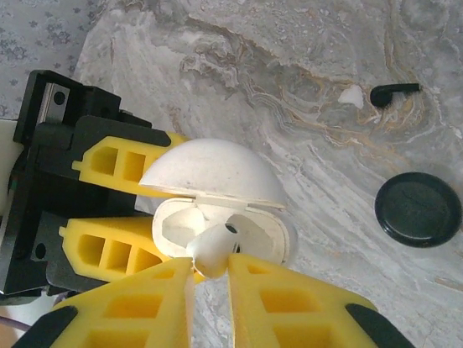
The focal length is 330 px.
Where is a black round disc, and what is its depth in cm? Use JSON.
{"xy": [418, 209], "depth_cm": 20.9}
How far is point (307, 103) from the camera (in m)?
0.295
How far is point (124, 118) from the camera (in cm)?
17.2
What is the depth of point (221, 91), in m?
0.366
